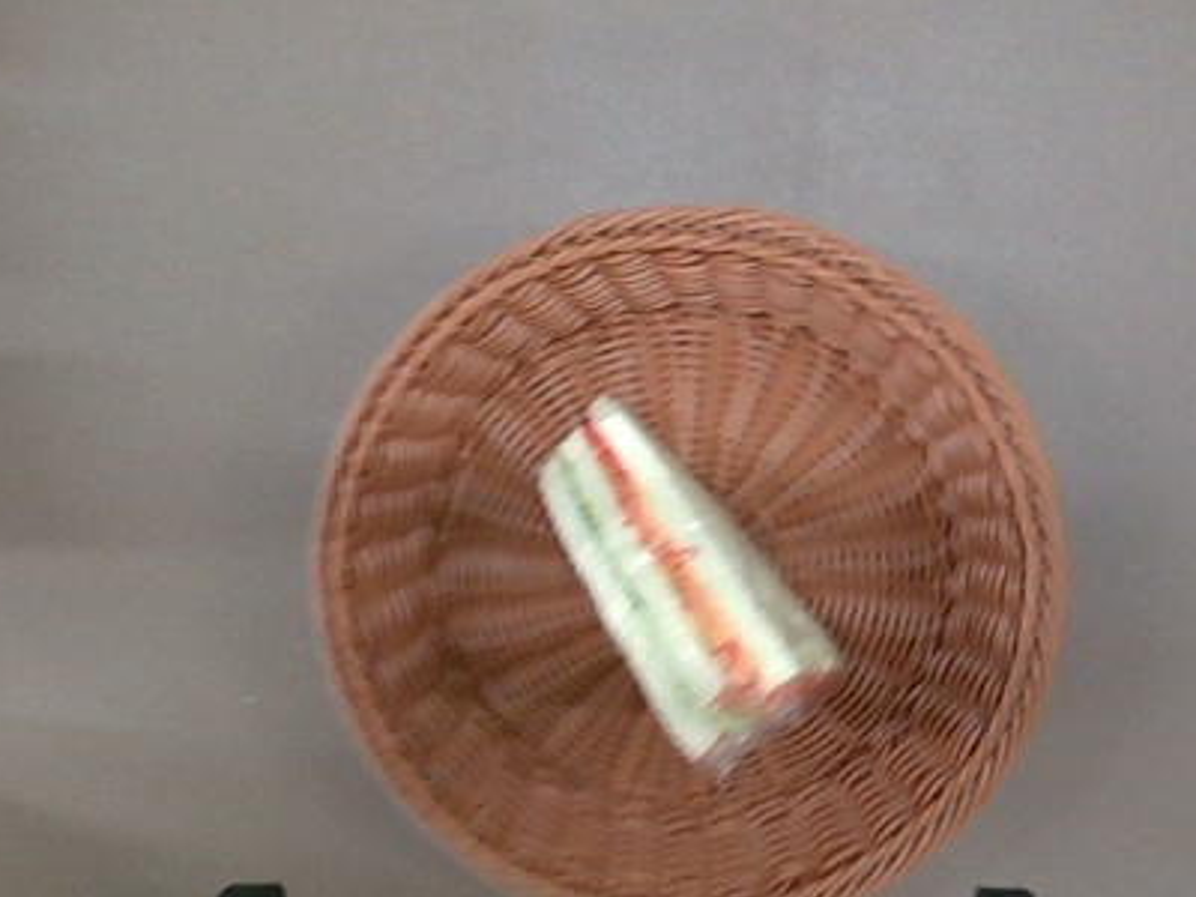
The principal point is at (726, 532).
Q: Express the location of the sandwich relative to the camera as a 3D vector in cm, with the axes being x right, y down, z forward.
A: (-1.5, 1.8, 40.6)
